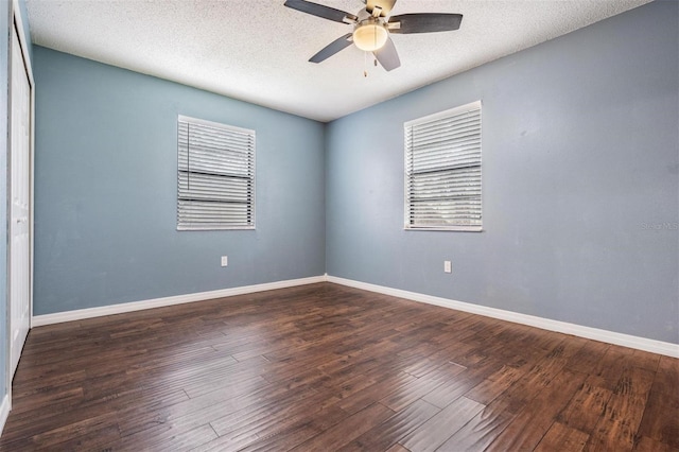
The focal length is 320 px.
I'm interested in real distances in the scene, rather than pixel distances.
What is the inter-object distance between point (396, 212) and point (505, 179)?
1.39 m

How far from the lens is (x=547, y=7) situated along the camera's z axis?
2424 mm

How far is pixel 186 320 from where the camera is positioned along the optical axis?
10.1 feet

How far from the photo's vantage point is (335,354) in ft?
7.43

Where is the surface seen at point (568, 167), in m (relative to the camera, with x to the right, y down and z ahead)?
(1.95, -0.50, 2.74)

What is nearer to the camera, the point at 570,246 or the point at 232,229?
the point at 570,246

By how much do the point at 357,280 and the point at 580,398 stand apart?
317cm

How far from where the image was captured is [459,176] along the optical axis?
3.54 metres

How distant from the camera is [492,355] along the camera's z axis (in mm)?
2262

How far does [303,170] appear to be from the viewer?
498cm

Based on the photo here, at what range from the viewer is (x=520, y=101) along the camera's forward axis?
10.0ft

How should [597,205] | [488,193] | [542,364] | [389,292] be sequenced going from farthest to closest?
[389,292] > [488,193] > [597,205] > [542,364]

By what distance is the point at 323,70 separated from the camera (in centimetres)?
340

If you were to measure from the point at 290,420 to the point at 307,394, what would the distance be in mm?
238

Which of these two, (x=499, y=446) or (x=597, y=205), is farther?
(x=597, y=205)

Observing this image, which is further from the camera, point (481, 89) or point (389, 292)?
point (389, 292)

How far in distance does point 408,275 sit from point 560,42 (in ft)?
8.95

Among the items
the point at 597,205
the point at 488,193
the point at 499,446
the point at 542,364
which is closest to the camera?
the point at 499,446

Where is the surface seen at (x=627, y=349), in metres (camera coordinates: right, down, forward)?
(2.14, 0.92, 2.38)

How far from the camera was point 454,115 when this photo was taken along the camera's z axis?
3.58 m

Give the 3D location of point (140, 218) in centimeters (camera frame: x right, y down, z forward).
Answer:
(-216, -9, 350)

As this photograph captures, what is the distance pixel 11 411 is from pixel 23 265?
140cm

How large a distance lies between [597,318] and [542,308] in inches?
15.4
